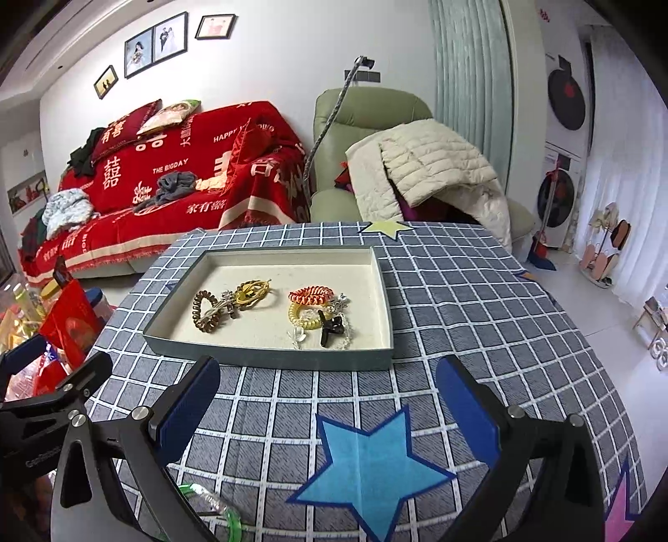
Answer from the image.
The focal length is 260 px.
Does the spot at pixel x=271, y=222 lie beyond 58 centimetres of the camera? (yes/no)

Yes

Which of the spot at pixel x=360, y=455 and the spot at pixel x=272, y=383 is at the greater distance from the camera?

The spot at pixel x=272, y=383

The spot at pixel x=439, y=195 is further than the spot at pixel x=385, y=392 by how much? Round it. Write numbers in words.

Fifty centimetres

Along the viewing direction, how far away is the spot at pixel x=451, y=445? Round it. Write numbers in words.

Eighteen centimetres

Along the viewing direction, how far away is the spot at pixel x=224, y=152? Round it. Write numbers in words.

One hundred forty centimetres

